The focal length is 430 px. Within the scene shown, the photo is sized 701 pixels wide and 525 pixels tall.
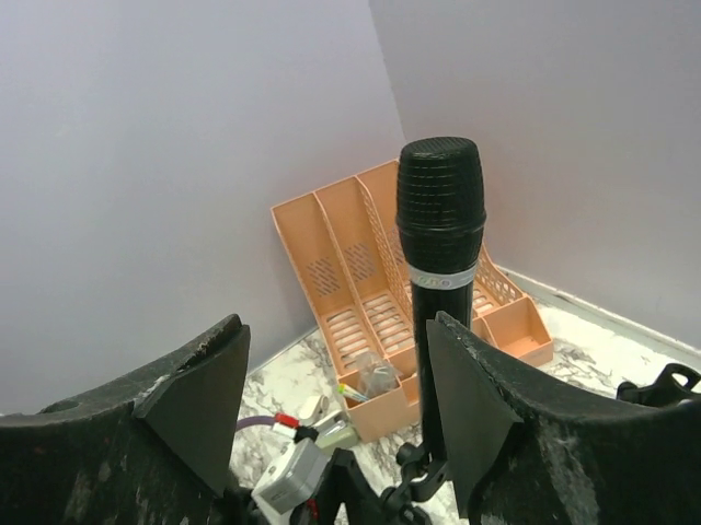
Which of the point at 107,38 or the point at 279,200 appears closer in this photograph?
the point at 107,38

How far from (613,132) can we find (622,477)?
624 mm

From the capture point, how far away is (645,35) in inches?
18.41

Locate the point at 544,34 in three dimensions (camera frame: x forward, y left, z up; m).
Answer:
(0.555, -0.250, 0.303)

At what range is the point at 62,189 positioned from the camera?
0.612 metres

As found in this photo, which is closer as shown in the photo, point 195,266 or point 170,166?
point 170,166

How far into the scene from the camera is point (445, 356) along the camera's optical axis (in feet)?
0.391

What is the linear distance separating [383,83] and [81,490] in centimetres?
88.2

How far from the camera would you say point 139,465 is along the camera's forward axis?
7.3cm

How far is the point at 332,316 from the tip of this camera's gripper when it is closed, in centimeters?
75.8

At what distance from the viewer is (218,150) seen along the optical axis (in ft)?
2.341

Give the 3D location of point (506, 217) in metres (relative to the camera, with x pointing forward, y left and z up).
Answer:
(0.801, -0.285, 0.091)

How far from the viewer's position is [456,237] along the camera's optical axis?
0.664 feet

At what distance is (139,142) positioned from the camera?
0.647 m

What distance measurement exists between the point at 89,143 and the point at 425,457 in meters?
0.618

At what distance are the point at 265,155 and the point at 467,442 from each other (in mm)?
728

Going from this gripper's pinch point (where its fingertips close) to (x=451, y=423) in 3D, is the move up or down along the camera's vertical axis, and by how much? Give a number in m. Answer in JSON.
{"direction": "down", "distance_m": 0.022}

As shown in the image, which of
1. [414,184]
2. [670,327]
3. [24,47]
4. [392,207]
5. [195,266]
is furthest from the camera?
[392,207]

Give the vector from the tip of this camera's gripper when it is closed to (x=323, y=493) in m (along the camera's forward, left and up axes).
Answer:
(0.191, 0.018, -0.162)

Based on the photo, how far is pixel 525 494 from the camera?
6.7 centimetres

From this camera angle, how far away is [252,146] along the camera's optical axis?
0.743m

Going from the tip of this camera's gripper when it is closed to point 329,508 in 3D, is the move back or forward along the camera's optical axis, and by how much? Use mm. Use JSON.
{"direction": "forward", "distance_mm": 199}

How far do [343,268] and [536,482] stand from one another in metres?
0.775

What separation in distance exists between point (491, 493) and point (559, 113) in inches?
25.09

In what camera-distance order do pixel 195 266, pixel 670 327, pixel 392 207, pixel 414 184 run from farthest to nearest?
pixel 392 207 → pixel 195 266 → pixel 670 327 → pixel 414 184

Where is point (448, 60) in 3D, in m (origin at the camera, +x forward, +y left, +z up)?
(0.709, -0.157, 0.341)

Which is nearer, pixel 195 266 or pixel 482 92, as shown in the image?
pixel 482 92
